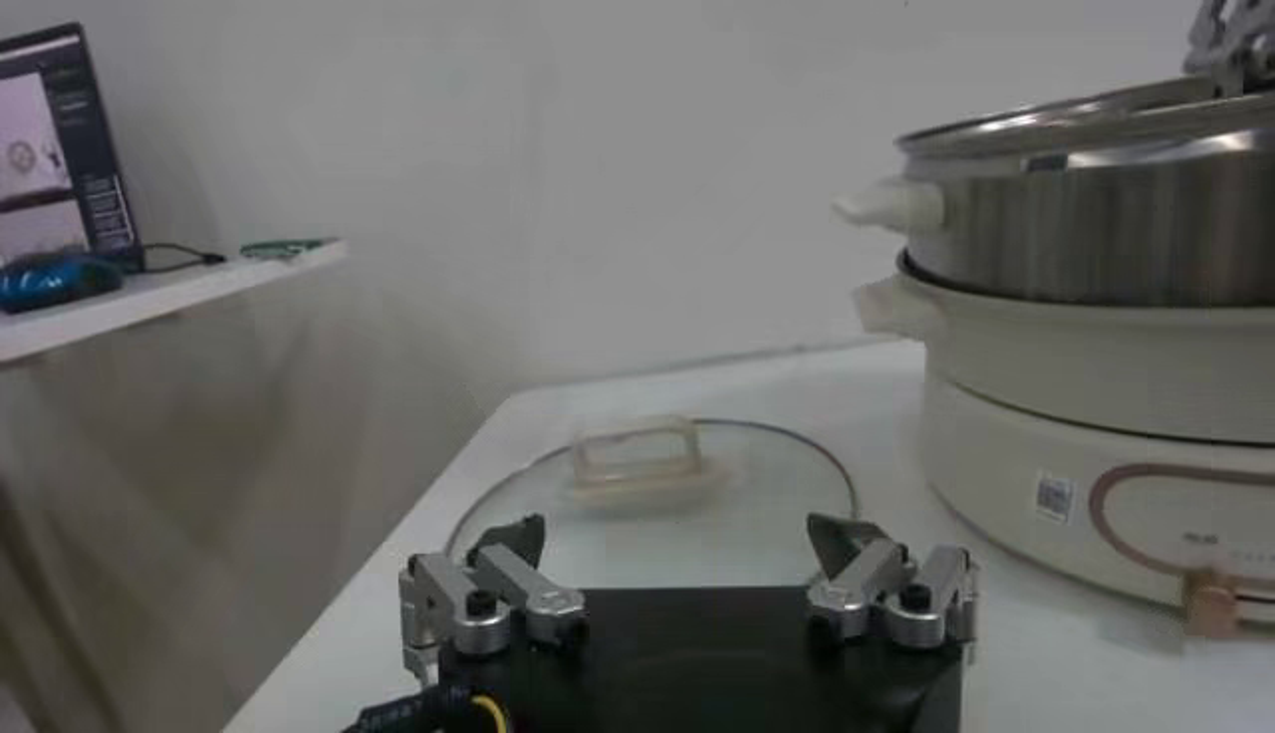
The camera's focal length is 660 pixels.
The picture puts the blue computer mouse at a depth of 47.6 centimetres.
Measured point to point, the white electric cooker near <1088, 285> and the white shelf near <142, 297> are 56.4 centimetres apart.
